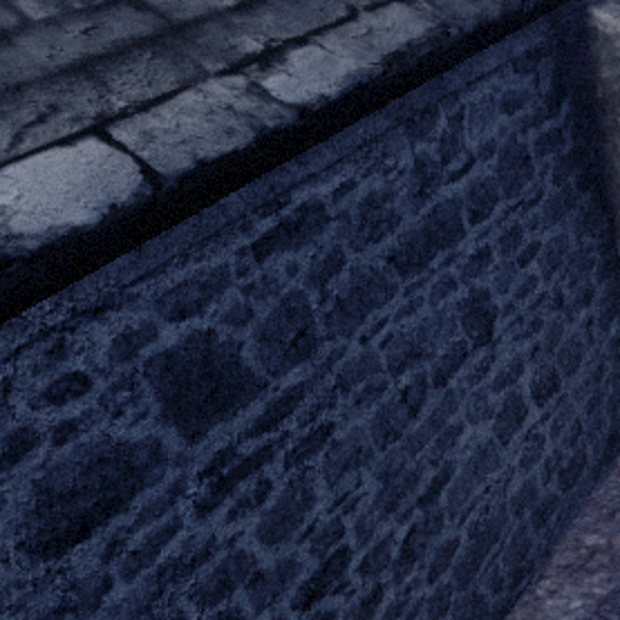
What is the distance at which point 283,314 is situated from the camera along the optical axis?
9.42 ft

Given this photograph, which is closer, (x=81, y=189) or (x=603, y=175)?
(x=81, y=189)

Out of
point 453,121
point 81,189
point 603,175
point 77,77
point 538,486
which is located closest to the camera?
point 81,189

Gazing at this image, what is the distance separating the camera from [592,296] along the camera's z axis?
449cm

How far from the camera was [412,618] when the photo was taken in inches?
135

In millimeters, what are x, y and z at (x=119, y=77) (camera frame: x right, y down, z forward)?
(-715, -875, 2621)

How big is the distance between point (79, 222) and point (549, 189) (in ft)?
9.68

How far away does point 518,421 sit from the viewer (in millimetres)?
3974

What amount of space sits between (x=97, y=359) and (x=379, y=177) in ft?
5.05

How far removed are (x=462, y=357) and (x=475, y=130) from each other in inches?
45.8

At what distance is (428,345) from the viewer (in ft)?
11.4

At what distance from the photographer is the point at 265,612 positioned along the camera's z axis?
2841mm

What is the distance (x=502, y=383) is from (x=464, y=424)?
374 mm

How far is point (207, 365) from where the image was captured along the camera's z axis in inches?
104

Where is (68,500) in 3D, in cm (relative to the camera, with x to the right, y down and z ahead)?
(-78, 61, 230)

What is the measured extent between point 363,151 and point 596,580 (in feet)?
8.53

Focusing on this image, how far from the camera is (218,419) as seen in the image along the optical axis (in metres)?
2.68

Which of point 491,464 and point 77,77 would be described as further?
point 491,464

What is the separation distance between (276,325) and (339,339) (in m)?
0.35

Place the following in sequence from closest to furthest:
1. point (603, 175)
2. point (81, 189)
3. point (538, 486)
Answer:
point (81, 189), point (538, 486), point (603, 175)

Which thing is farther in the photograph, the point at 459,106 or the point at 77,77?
the point at 459,106

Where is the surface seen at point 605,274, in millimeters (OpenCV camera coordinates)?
(1864, -237, 4600)

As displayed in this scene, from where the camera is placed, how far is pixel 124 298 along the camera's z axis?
7.92 feet
